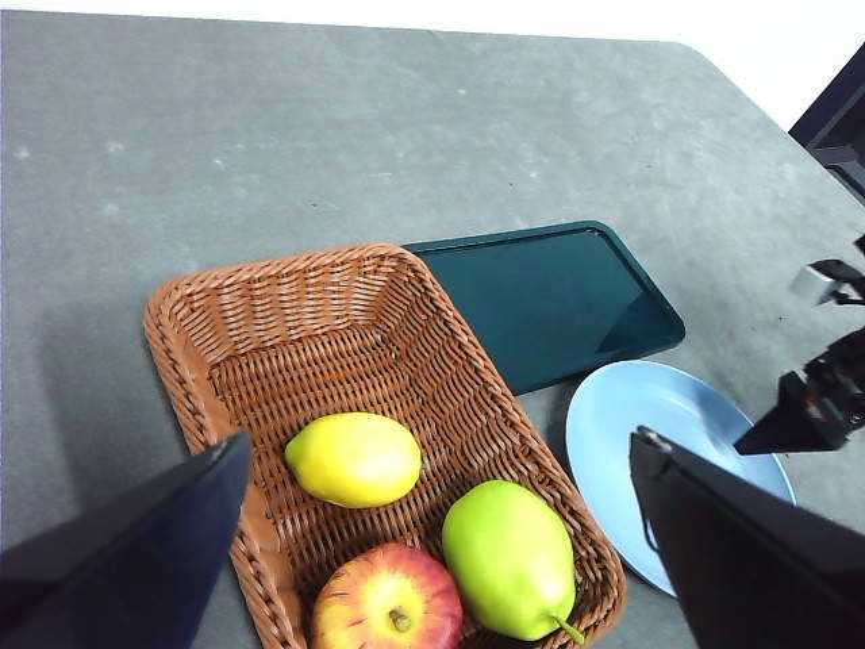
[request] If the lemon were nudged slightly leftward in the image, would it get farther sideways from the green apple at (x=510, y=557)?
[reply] yes
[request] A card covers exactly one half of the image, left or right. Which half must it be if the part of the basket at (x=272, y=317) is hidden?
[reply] left
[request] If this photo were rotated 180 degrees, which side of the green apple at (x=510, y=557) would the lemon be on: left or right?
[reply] right
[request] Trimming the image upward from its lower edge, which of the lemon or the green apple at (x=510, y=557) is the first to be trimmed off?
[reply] the green apple
